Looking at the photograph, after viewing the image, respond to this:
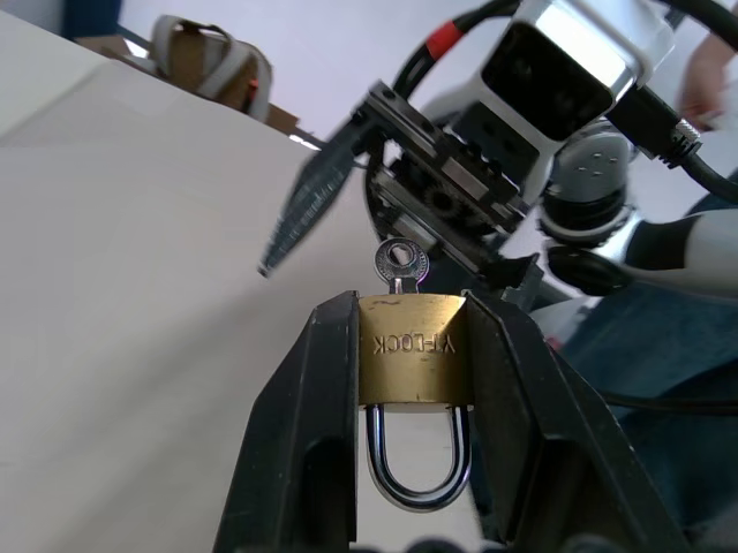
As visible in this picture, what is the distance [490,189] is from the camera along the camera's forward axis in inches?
6.23

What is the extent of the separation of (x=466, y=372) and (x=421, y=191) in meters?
0.096

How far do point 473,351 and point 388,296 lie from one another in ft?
0.067

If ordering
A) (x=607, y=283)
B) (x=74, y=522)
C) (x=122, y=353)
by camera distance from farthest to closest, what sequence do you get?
1. (x=607, y=283)
2. (x=122, y=353)
3. (x=74, y=522)

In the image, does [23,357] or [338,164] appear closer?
[338,164]

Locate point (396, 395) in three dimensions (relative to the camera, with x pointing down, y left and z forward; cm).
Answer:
(2.2, -0.6, 8.6)

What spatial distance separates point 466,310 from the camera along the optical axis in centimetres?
9.5

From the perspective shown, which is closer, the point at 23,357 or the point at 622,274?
the point at 23,357

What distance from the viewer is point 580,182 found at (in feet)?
0.925

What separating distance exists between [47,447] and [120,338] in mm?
76

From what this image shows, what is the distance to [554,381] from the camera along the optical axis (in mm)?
65

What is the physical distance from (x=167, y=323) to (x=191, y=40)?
108.2cm

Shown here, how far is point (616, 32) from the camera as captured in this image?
12.4cm

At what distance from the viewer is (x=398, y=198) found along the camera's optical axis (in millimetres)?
172

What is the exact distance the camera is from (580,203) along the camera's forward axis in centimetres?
29.9

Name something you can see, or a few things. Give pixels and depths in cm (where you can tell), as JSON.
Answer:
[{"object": "brass padlock", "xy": [412, 350], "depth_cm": 8.9}, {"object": "key", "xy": [399, 262], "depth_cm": 10.7}, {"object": "silvery shackle", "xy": [416, 468]}]

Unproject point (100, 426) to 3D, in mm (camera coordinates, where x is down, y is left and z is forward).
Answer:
(73, 132, 227)

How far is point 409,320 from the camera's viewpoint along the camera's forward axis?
9.2 cm
